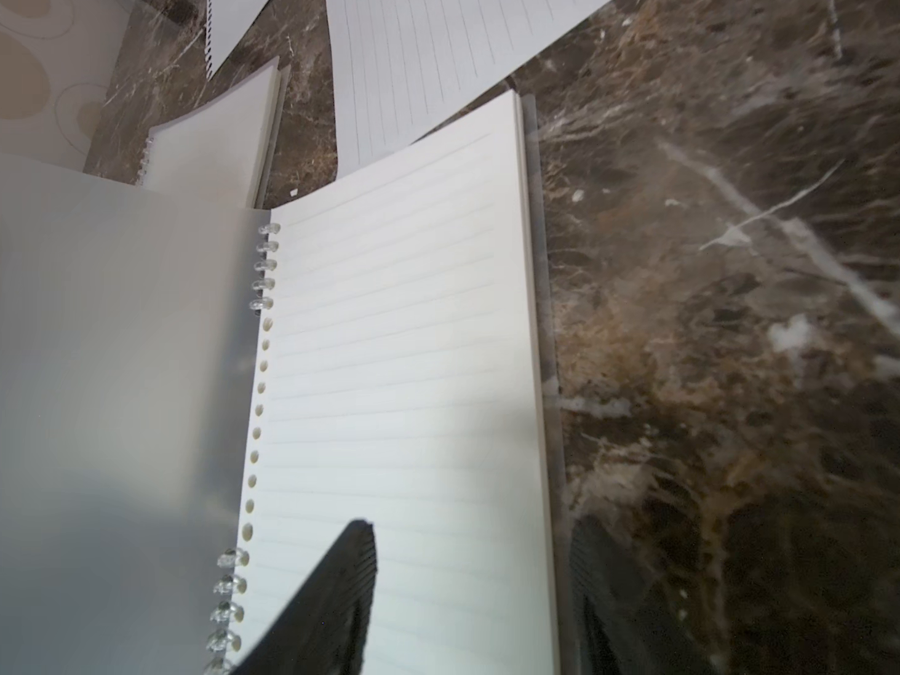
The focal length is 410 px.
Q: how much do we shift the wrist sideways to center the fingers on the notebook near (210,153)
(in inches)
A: The arm's lateral step to align the jaws with the notebook near (210,153) is 7.5 in left.
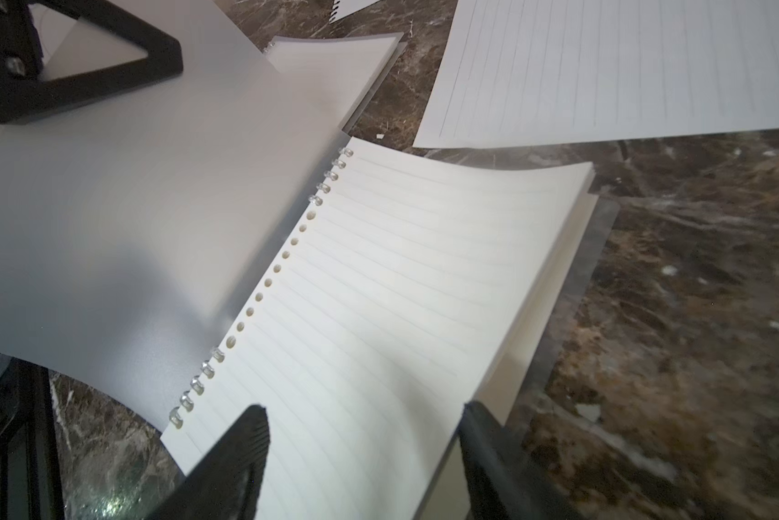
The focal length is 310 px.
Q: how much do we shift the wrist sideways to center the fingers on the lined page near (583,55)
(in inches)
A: The arm's lateral step to align the jaws with the lined page near (583,55) is 4.8 in right.
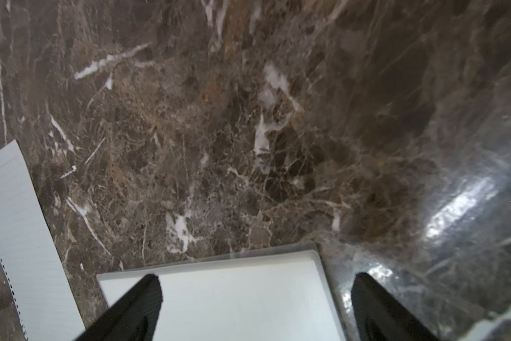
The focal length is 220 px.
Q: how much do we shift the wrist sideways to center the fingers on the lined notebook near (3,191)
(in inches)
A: The arm's lateral step to align the jaws with the lined notebook near (3,191) is 12.2 in left.
